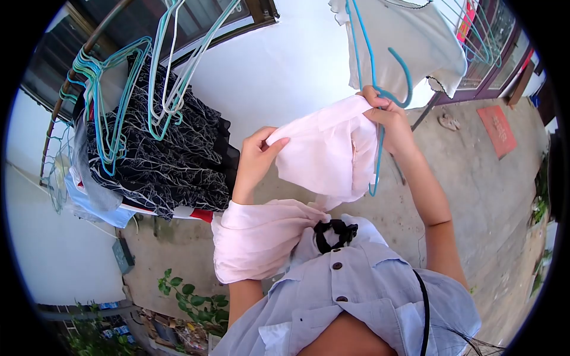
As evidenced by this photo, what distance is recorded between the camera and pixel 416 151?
20.2 centimetres

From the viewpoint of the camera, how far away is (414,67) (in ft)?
0.767

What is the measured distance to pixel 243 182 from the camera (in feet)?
0.924

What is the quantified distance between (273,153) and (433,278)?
311 millimetres

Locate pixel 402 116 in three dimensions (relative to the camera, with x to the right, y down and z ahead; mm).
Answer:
(150, -75, 187)

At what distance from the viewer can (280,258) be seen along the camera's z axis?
1.210ft

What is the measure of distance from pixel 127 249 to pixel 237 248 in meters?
2.453

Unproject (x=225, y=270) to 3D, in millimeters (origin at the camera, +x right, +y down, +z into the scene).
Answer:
(-112, 180, 303)

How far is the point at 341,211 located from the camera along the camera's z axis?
1.252 metres

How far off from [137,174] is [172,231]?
163.7 cm

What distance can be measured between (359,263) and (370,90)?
0.778 feet

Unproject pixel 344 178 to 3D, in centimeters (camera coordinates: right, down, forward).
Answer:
(10.8, 0.4, 31.4)

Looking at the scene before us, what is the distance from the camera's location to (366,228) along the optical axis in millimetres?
447

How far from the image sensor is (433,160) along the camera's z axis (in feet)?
3.934

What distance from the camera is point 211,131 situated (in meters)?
0.744

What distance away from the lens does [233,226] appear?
29.6 centimetres
